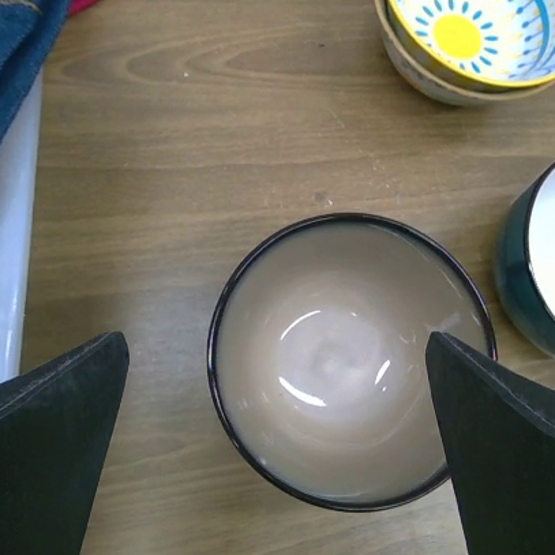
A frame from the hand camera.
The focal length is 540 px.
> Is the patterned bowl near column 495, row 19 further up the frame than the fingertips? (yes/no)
yes
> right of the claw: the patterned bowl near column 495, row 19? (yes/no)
yes
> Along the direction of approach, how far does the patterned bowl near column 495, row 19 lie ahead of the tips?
around 244 mm
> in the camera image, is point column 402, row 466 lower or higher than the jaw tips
lower
